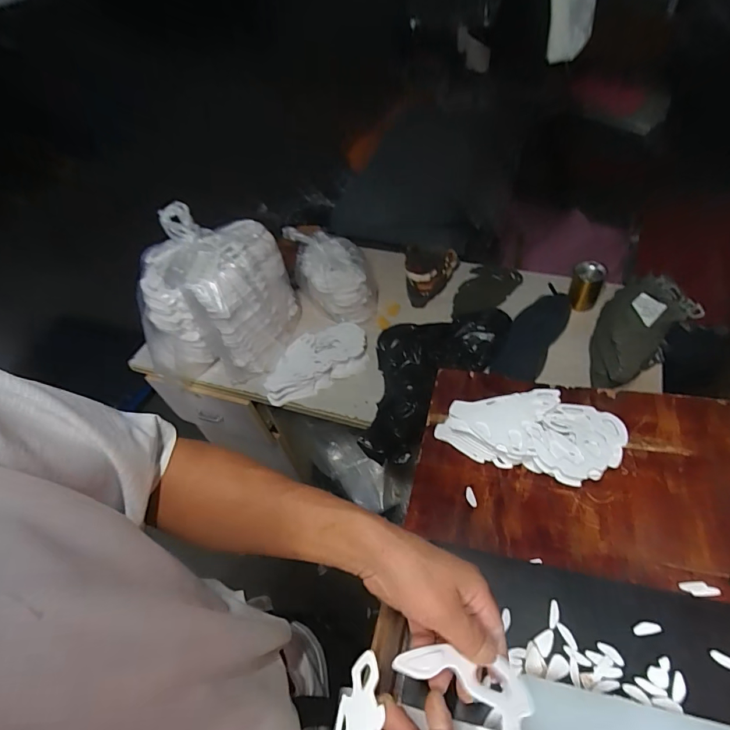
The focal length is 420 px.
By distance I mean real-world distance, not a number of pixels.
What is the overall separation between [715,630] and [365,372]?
2.428 feet

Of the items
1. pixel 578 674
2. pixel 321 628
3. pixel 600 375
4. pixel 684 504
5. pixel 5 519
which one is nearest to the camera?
pixel 5 519

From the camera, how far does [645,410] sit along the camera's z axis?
63.8cm

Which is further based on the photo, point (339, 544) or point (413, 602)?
point (339, 544)

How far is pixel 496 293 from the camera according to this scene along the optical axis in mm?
1076

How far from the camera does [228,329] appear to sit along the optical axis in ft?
2.929

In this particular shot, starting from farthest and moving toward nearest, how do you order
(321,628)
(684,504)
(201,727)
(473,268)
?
(473,268), (321,628), (684,504), (201,727)

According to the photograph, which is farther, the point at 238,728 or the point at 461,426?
the point at 461,426

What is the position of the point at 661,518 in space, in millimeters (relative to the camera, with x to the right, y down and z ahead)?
(405, 209, 524)

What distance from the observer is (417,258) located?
1.127 m

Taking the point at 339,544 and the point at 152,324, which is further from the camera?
the point at 152,324

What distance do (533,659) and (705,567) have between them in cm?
25.3

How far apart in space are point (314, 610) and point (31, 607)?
1.653 feet

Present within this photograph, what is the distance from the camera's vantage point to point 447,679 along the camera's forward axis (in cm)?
31.8

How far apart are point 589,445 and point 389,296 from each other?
2.202 ft

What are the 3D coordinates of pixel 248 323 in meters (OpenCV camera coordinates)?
(-0.240, -0.082, 0.930)

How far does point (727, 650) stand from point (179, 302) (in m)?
1.007

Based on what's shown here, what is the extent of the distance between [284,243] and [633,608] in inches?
42.70

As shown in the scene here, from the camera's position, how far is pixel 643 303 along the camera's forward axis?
757mm

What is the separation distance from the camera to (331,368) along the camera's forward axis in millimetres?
954

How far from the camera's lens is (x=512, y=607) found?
19.02 inches

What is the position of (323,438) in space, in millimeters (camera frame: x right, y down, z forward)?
(-113, 212, 1211)

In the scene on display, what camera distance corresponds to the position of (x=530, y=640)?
0.455 meters
